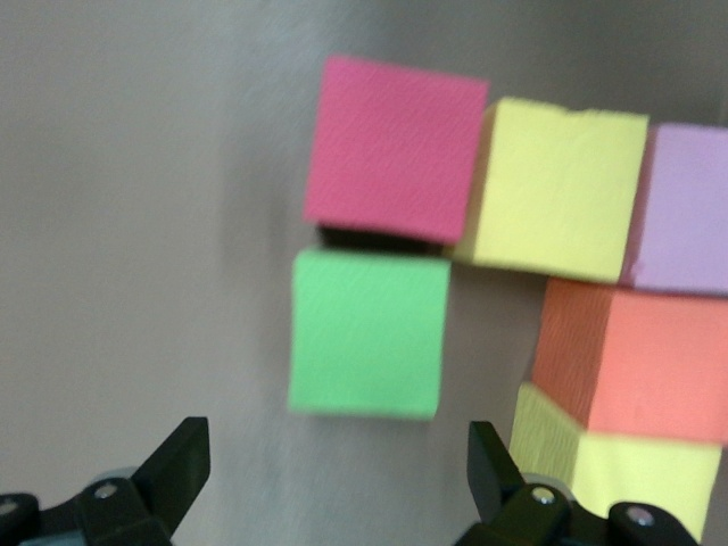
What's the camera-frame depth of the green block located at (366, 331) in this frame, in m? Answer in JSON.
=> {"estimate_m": 0.168}
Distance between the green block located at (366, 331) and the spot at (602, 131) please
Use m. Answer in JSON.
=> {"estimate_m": 0.117}
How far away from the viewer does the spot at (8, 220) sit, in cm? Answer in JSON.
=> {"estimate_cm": 21.5}
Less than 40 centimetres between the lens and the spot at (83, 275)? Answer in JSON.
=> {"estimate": true}
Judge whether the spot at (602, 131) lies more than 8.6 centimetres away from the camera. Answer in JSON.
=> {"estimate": true}
